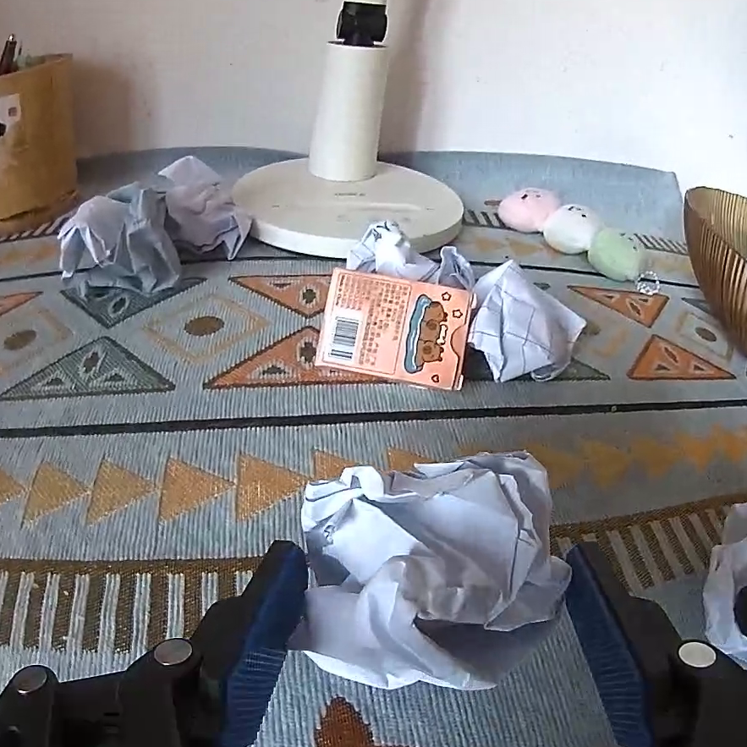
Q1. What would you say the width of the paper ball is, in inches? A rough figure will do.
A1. 2 inches

